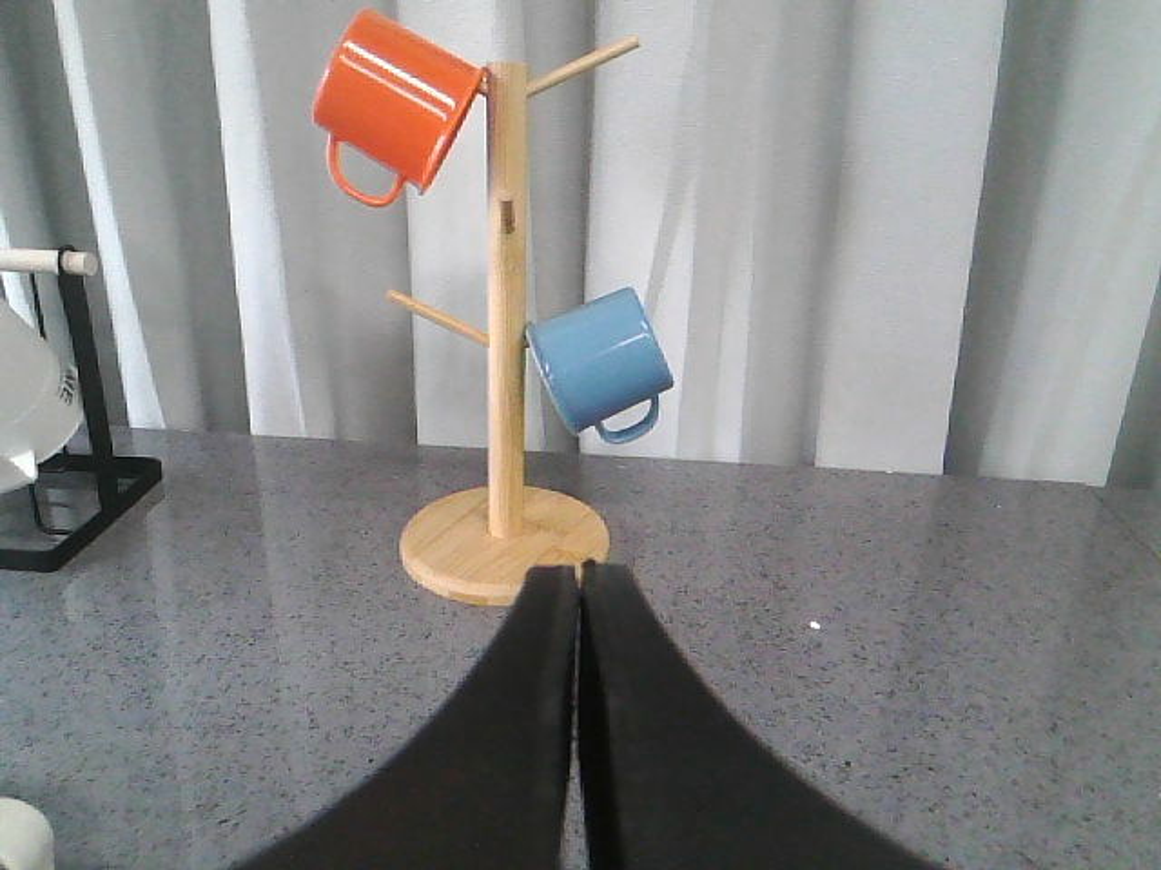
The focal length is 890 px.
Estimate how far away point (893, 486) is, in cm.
66.3
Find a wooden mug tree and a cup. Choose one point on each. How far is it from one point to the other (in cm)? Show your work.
Wooden mug tree: at (468, 548), depth ≈ 54.2 cm
Cup: at (392, 98), depth ≈ 43.6 cm
Gap across the image ≈ 23.7 cm
Depth gap = 54.2 - 43.6 = 10.6 cm
Straight-line distance = sqrt(gap across the image^2 + depth gap^2) = sqrt(23.7^2 + 10.6^2) = 26.0 cm
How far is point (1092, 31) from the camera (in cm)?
55.4
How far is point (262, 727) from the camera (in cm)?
41.5
